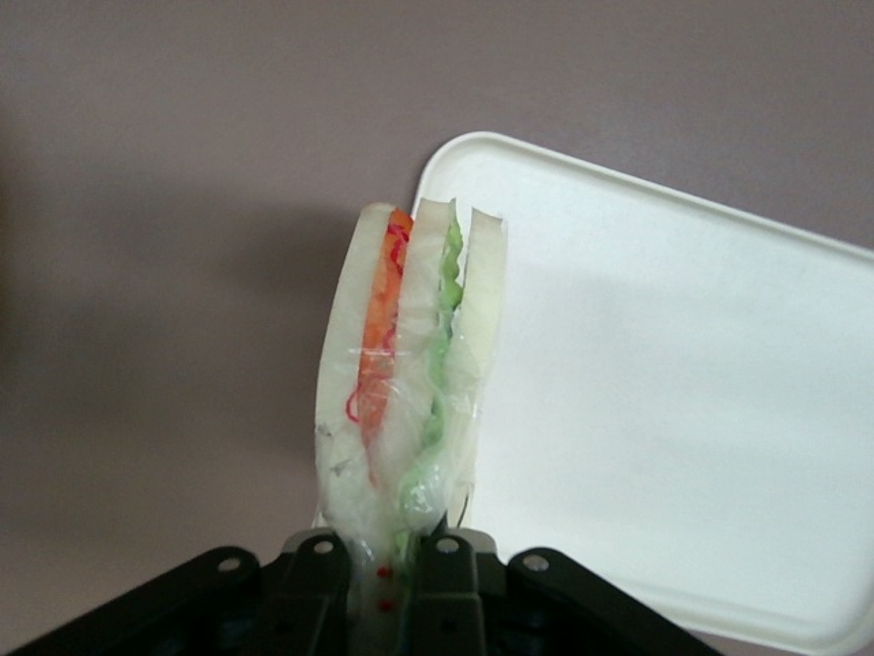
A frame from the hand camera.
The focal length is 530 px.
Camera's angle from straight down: 12 deg
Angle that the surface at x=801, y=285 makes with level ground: 0 deg
